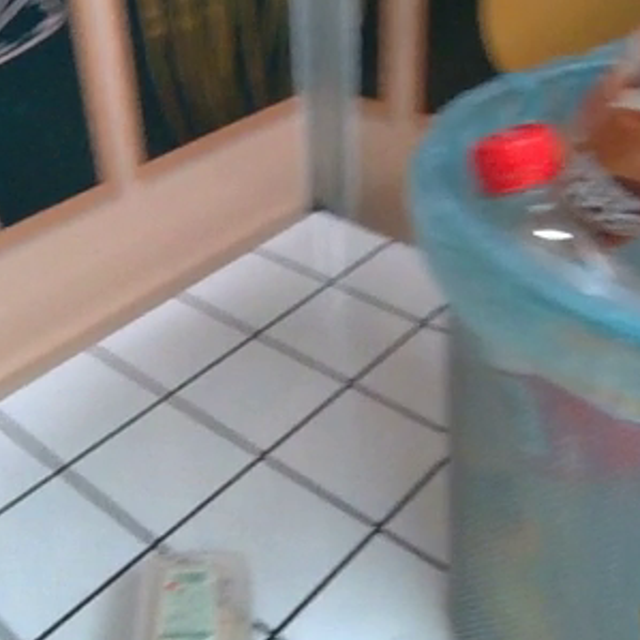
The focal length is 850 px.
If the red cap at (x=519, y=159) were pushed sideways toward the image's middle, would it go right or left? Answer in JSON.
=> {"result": "left"}
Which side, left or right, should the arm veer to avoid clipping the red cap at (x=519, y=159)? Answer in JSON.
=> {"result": "left"}
